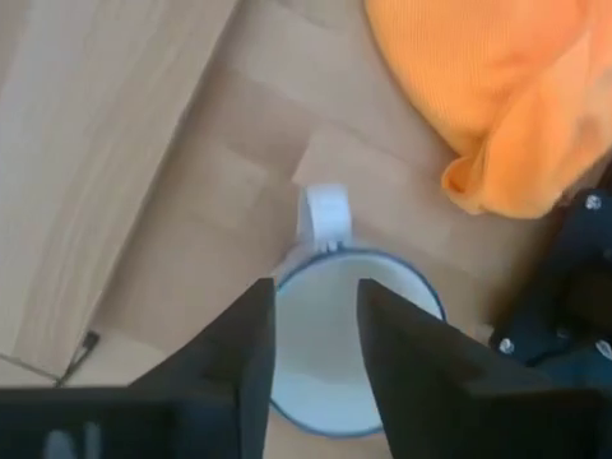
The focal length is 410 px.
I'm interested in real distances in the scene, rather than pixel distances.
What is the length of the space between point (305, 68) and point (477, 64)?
0.340ft

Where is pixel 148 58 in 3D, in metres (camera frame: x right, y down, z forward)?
(-0.082, -0.089, 0.210)

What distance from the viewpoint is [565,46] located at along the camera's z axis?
248 mm

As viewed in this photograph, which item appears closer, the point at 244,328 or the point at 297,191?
the point at 244,328

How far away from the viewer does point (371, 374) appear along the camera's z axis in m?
0.097

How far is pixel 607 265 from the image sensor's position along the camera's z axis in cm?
25.9

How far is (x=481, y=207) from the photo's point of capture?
10.22 inches

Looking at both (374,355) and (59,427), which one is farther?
(374,355)

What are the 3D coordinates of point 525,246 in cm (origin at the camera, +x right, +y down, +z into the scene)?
(15.4, 1.2, 29.8)

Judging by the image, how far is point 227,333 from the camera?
0.232 feet

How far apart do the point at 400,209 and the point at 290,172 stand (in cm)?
7.9

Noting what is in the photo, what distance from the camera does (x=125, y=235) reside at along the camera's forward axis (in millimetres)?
221

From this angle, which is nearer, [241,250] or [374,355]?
[374,355]

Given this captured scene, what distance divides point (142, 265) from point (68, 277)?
0.053m

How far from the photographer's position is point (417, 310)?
0.085m

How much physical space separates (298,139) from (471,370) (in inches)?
8.76

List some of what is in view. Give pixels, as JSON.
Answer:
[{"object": "white blue-rimmed mug", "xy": [353, 334]}]

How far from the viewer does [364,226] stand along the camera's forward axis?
0.282m
